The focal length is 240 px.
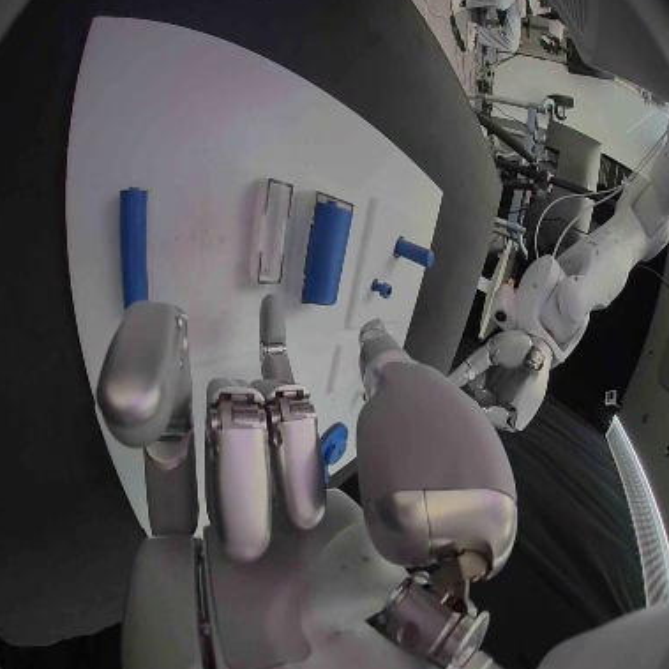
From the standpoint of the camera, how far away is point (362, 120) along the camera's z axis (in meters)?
0.175

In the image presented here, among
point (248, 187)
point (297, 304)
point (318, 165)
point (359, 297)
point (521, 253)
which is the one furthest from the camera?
point (521, 253)

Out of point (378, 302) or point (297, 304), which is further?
point (378, 302)

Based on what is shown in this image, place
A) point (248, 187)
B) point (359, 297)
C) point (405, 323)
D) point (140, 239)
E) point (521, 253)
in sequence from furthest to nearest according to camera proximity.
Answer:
point (521, 253), point (405, 323), point (359, 297), point (248, 187), point (140, 239)

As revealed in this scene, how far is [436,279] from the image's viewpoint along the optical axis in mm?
398

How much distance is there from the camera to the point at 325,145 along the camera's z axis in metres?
0.161

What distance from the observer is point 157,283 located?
11.6cm

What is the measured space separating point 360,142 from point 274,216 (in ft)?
0.333

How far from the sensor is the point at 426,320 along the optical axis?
0.423 meters

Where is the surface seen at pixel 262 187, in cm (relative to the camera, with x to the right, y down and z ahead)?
(-4.7, -7.8, 14.2)

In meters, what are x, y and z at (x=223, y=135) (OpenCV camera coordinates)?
(-0.064, -0.095, 0.113)

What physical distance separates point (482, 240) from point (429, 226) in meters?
0.354

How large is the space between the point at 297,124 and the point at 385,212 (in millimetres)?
115

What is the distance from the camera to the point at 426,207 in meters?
0.283

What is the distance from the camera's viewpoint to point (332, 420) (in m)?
0.299

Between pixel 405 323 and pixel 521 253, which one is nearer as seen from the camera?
pixel 405 323

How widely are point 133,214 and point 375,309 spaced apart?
235 mm

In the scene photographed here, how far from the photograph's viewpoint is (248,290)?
161mm

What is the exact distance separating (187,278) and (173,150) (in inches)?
2.42

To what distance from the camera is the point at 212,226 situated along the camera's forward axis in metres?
0.129

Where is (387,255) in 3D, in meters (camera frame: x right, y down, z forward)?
(0.058, -0.069, 0.250)

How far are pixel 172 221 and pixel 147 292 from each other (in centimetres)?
3.5

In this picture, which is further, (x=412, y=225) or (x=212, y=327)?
(x=412, y=225)
